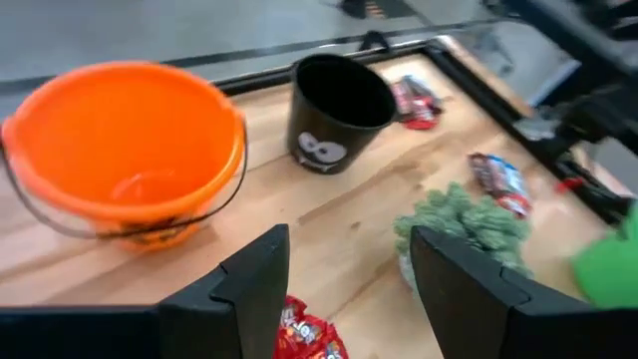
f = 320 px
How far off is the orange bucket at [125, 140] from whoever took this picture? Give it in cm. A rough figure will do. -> 34 cm.
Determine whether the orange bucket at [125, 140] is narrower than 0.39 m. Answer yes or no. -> Yes.
